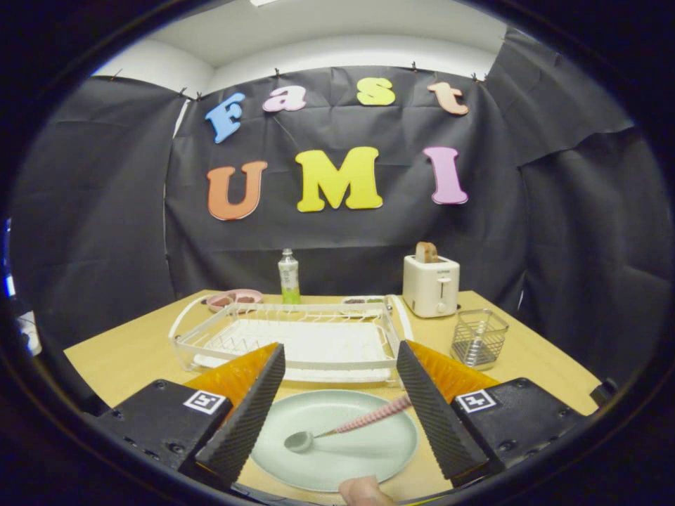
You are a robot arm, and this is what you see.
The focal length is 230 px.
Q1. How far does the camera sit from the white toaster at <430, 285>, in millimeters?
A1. About 549 millimeters.

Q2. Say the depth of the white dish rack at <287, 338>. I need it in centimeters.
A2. 45.6 centimeters from the camera.

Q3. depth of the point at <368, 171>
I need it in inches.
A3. It's about 34.9 inches away.

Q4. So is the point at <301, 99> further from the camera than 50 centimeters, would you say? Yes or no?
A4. yes

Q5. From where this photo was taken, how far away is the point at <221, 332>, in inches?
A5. 17.9 inches or so.

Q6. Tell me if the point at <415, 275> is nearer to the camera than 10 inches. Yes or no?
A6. no

